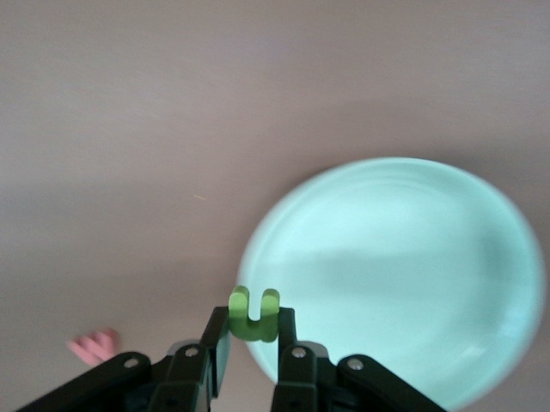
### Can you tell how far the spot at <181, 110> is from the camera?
9.0in.

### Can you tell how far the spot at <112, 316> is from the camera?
10.6in.

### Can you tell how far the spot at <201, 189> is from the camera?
9.4in.

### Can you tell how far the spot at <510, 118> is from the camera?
8.5in.

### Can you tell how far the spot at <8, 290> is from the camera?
10.6in.

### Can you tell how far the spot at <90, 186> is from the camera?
9.6in.

